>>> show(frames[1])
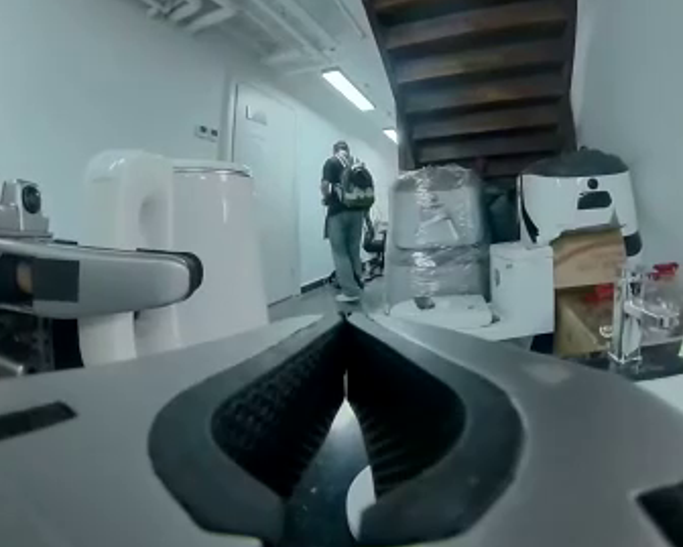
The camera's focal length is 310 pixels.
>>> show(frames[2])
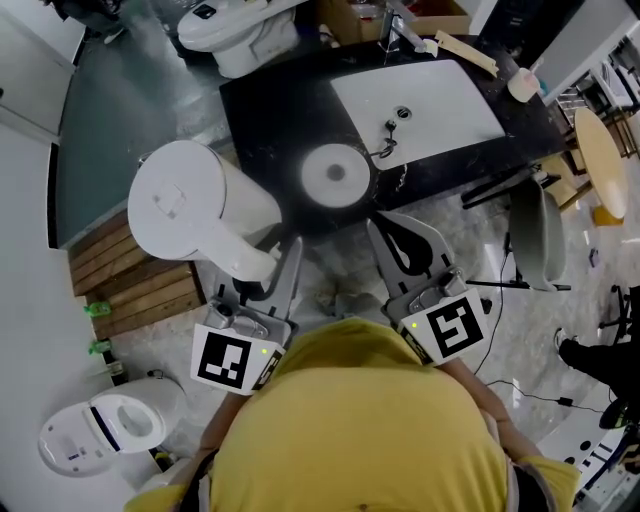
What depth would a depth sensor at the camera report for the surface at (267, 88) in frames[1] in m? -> Approx. 2.59 m
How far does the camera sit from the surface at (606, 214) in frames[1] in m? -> Approx. 1.13 m
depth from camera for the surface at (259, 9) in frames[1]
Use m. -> Approx. 1.74 m
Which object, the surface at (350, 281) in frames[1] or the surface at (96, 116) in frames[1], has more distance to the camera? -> The surface at (350, 281) in frames[1]
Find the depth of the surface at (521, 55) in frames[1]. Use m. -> Approx. 1.48 m
